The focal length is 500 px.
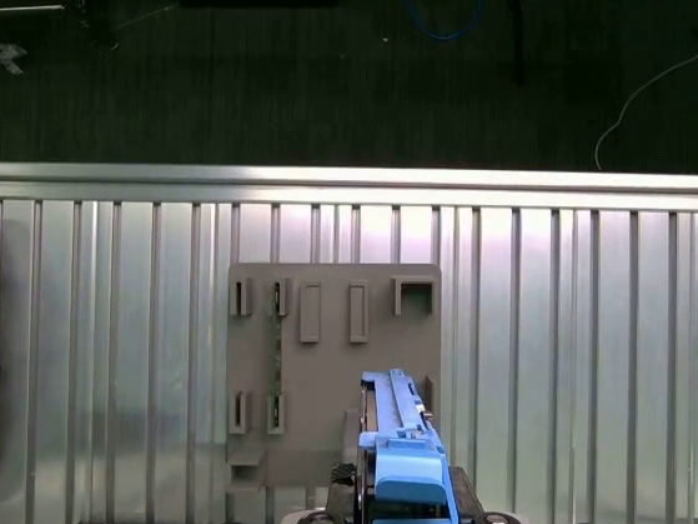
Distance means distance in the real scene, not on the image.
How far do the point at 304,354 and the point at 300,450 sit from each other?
0.306 feet

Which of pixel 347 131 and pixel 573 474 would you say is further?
pixel 347 131

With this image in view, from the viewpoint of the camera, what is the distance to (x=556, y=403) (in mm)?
478

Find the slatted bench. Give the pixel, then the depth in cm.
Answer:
(592,347), 47.9 cm

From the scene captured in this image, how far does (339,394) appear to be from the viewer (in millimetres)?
471

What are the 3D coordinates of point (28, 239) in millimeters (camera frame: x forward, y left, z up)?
(500, 319, 22)

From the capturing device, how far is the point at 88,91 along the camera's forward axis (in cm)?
136.1

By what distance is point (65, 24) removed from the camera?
1369mm

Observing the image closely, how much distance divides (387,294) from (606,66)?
47.82 inches

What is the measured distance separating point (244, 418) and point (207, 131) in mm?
1052

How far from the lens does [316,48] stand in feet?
4.409

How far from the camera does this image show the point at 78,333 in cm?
49.5

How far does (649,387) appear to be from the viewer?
1.561ft

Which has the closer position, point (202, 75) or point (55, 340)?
point (55, 340)

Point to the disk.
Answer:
[395,422]

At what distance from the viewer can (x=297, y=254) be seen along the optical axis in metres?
0.491

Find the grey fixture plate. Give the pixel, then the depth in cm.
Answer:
(331,347), 47.3 cm

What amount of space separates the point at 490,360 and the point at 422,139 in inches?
37.26

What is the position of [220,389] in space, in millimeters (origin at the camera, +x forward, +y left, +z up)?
(488, 127, -126)
